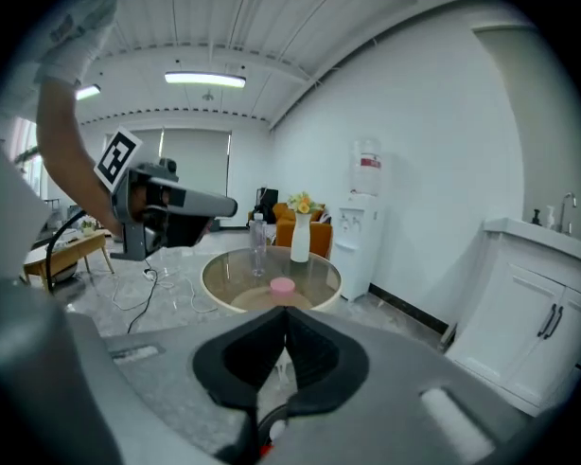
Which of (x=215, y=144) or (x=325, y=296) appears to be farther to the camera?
(x=215, y=144)

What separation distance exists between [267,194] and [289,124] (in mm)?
1653

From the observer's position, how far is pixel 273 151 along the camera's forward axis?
11.289 feet

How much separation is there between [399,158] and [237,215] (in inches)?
140.80

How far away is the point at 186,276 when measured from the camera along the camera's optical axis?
122.8 centimetres

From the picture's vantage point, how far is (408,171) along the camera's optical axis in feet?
2.955

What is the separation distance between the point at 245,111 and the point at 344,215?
11.974 ft

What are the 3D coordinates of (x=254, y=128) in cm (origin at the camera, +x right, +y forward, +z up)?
(-97.3, 331.1, 283.2)

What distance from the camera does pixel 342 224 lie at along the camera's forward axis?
3.888ft

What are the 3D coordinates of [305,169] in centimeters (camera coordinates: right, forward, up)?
(24.5, 224.1, 103.1)

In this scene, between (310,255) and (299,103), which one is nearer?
(310,255)

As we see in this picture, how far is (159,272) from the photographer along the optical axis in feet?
3.841

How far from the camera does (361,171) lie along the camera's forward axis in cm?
102.0

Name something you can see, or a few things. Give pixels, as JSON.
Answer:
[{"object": "red cup", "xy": [263, 451]}]

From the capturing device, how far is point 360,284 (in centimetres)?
111.4

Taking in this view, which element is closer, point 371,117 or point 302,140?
point 371,117

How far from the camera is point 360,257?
1.027m

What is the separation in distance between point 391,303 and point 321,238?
1008mm
